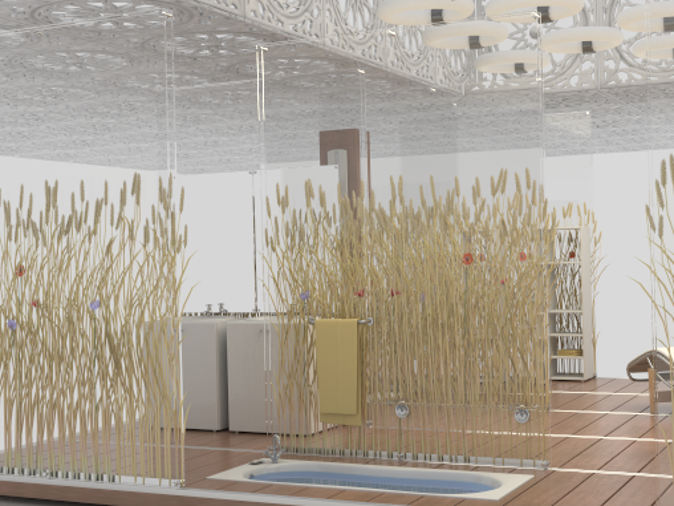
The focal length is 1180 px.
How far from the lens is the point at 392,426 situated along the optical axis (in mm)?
7145

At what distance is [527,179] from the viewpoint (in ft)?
22.3

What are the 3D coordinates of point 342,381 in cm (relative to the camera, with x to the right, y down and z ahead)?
(3, 79, 718)

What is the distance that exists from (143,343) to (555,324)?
6.24 m

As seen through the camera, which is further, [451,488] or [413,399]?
[413,399]

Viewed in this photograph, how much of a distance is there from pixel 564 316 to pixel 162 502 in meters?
6.30

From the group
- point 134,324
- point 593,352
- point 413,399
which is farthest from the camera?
point 593,352

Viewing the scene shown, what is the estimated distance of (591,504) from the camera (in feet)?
19.1

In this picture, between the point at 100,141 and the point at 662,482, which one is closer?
the point at 662,482

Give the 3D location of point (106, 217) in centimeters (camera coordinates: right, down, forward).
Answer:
(-128, -20, 649)

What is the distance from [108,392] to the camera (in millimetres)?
6498

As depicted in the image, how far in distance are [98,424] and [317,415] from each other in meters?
1.47

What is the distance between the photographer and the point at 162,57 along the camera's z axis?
20.8 ft

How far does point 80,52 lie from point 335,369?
2.42 meters

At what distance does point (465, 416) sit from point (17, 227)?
9.31 feet

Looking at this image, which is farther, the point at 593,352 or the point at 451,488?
the point at 593,352

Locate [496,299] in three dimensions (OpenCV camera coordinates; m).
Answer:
(0.92, 0.27, 6.87)

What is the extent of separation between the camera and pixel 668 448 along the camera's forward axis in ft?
17.3

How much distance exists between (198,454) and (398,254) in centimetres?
183

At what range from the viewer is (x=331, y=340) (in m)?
7.21

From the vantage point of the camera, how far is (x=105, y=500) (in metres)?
6.54

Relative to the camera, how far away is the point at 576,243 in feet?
38.4

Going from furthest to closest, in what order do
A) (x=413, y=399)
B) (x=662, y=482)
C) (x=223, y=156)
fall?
1. (x=223, y=156)
2. (x=413, y=399)
3. (x=662, y=482)
